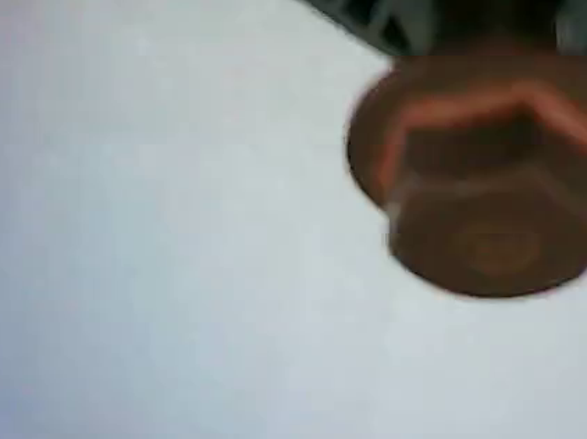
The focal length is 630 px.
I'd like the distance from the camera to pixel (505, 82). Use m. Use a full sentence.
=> Pixel (505, 82) sits 0.066 meters from the camera.
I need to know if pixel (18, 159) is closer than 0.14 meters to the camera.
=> No
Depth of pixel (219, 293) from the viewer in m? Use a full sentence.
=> The depth at pixel (219, 293) is 0.238 meters.
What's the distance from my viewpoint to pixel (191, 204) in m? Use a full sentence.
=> The picture puts pixel (191, 204) at a depth of 0.224 meters.
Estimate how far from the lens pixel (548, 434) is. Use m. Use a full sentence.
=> The depth at pixel (548, 434) is 0.263 meters.
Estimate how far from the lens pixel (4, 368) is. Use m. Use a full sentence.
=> The distance from the camera to pixel (4, 368) is 0.250 meters.
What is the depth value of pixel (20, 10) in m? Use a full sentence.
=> From the viewpoint of this photo, pixel (20, 10) is 0.197 meters away.
